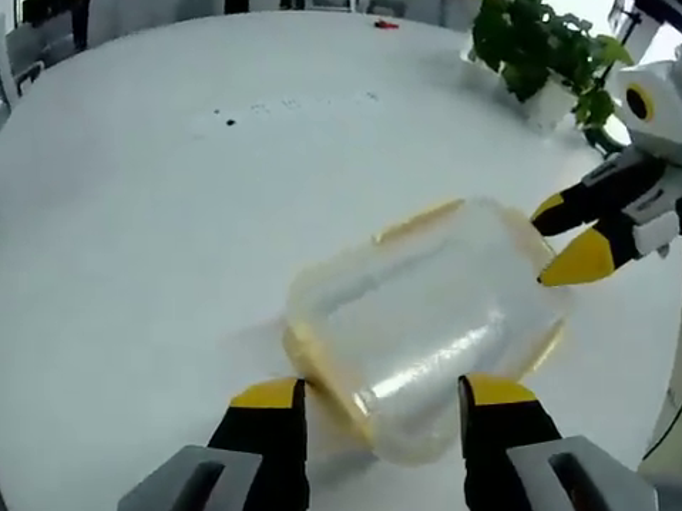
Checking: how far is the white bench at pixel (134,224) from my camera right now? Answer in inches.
around 8.6 in
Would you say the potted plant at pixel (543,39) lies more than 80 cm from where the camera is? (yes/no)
no
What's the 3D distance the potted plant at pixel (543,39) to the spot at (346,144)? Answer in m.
around 0.412 m
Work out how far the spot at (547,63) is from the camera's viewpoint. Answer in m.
around 0.363 m
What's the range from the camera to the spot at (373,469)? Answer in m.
around 0.155 m
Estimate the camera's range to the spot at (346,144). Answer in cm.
around 31.7 cm
